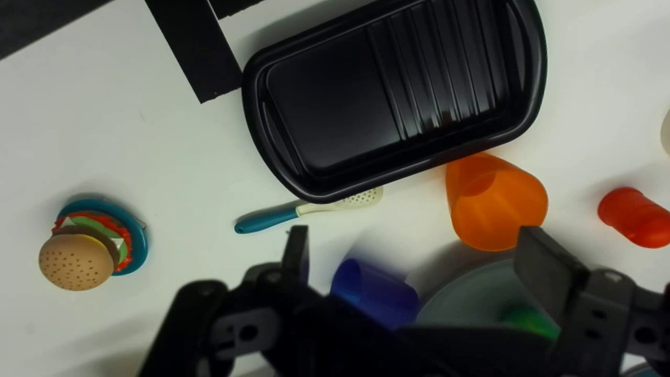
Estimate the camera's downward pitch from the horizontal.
64 degrees.

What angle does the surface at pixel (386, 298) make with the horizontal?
57 degrees.

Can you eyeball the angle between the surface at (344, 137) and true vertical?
89 degrees.

